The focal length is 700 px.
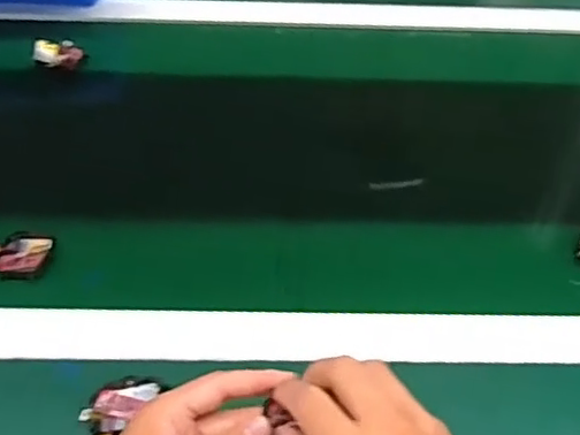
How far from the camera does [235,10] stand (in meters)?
0.82

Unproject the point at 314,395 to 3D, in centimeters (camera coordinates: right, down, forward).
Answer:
(1.3, 9.1, 36.0)

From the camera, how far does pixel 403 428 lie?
339 millimetres

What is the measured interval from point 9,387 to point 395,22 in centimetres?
57.5

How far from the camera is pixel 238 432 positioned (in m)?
0.40

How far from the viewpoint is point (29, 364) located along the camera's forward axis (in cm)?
49.6

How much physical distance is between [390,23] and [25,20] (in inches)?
16.63

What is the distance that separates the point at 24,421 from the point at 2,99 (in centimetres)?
55.3

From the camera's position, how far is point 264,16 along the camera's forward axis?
82.0 cm

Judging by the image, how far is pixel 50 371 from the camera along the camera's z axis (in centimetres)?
49.9

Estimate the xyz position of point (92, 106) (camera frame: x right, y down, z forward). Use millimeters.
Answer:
(-253, -143, 932)

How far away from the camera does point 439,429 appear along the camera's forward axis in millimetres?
349

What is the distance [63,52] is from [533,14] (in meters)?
0.52

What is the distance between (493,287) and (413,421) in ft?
1.77

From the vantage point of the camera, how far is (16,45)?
34.25 inches

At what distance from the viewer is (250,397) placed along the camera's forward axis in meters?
0.41

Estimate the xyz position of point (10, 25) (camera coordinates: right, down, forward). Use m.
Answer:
(-0.327, -0.226, 0.858)
